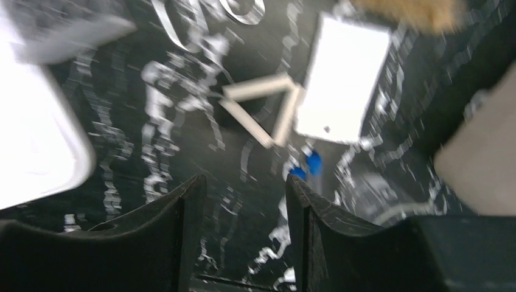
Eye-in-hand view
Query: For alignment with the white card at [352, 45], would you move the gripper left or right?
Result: Right.
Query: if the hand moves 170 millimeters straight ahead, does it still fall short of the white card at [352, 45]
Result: No.
